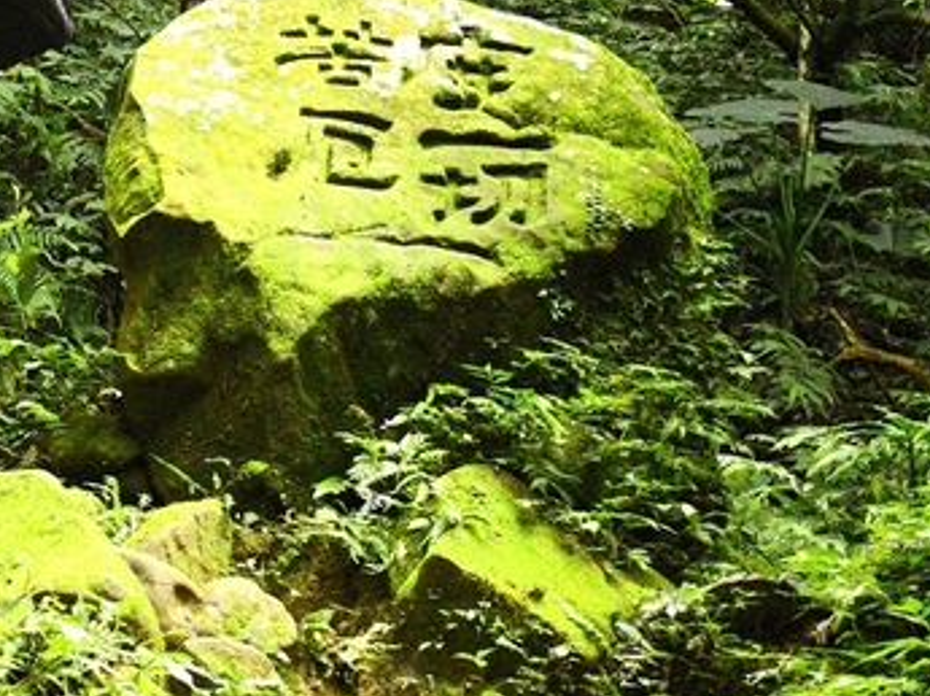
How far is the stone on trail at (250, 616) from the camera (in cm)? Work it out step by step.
Edges: (206, 587), (294, 645)
Real span ≈ 26.8 cm
Span in the image = √((294 − 206)² + (645 − 587)²) = 105 px
Focal length ≈ 2230 px
Distance from the camera = focal length × real span ÷ span in the image = 2230 × 26.8 ÷ 105 = 569.2 cm
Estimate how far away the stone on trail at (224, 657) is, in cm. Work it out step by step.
Edges: (180, 648), (278, 674)
Real span ≈ 23.8 cm
Span in the image = √((278 − 180)² + (674 − 648)²) = 101 px
Distance from the camera = focal length × real span ÷ span in the image = 2230 × 23.8 ÷ 101 = 525.5 cm
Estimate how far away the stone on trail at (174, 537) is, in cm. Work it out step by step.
Edges: (126, 540), (235, 540)
Real span ≈ 28.9 cm
Span in the image = 235 − 126 = 109 px
Distance from the camera = focal length × real span ÷ span in the image = 2230 × 28.9 ÷ 109 = 591.3 cm
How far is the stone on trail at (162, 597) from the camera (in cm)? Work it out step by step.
Edges: (125, 547), (176, 641)
Real span ≈ 26.1 cm
Span in the image = √((176 − 125)² + (641 − 547)²) = 107 px
Distance from the camera = focal length × real span ÷ span in the image = 2230 × 26.1 ÷ 107 = 544.0 cm
